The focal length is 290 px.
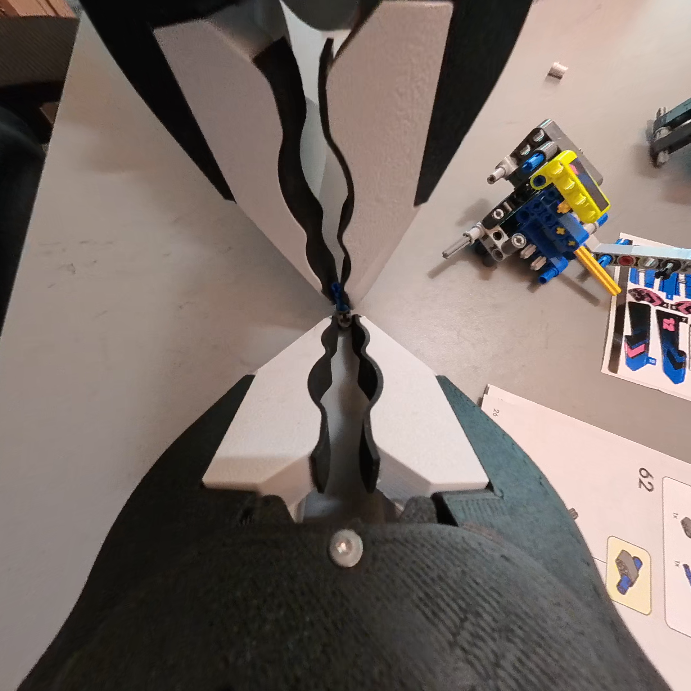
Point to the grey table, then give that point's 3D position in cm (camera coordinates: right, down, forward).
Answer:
[131, 299], at (-12.0, -2.6, 16.3)

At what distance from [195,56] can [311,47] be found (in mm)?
214

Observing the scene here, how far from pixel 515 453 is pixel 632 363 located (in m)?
0.126

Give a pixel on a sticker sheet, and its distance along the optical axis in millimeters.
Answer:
(650, 336), 147 millimeters

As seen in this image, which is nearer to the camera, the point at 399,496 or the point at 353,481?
the point at 399,496

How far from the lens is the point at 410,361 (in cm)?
10.1

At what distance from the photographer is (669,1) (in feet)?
0.698

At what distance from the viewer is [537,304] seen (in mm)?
154

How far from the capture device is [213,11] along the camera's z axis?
0.061 meters

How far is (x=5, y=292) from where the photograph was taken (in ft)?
0.572

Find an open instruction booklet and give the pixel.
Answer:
[579, 467]

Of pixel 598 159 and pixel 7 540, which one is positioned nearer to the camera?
pixel 7 540

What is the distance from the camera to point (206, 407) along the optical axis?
0.478 feet

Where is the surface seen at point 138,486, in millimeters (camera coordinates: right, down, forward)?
(-45, 30, 63)

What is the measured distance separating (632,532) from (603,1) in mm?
354

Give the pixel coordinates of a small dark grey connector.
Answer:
(343, 320)

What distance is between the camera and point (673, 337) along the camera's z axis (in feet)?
0.481

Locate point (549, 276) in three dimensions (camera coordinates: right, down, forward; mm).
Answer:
(105, -35, 148)

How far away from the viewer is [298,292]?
0.161 m

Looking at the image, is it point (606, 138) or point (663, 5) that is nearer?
point (606, 138)

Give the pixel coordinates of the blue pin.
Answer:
(337, 293)

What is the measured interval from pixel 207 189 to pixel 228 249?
47mm
